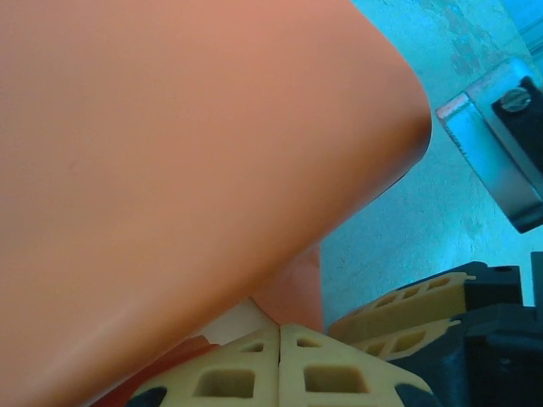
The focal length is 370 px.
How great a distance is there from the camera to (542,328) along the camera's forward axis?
3.43 inches

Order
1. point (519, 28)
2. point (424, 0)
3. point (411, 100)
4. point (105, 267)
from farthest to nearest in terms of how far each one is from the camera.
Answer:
point (519, 28)
point (424, 0)
point (411, 100)
point (105, 267)

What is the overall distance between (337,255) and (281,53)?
11.3 centimetres

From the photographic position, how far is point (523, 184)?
8.6cm

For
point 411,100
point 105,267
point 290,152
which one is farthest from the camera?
point 411,100

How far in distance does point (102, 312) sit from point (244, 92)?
57 mm

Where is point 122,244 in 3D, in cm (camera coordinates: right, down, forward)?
(-2.7, 0.8, 6.8)

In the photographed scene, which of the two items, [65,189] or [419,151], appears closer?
[65,189]

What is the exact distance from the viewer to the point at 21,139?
0.069 meters

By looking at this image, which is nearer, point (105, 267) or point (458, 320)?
point (105, 267)

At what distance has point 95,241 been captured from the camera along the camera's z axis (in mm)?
66

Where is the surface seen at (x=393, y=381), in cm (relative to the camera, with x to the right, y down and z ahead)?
(2.2, 3.1, 6.4)

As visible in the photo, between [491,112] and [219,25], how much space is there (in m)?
0.072

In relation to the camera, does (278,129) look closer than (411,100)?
Yes

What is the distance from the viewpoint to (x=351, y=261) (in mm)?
189

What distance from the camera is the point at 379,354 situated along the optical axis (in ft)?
0.356

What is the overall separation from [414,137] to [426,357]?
61 millimetres

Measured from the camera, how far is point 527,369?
0.083 metres

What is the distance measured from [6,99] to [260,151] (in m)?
0.051

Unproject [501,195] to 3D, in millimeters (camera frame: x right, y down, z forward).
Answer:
(56, -2, 88)

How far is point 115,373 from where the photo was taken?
0.214 feet

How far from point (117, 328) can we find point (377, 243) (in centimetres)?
16.4

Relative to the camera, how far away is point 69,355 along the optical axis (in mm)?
60
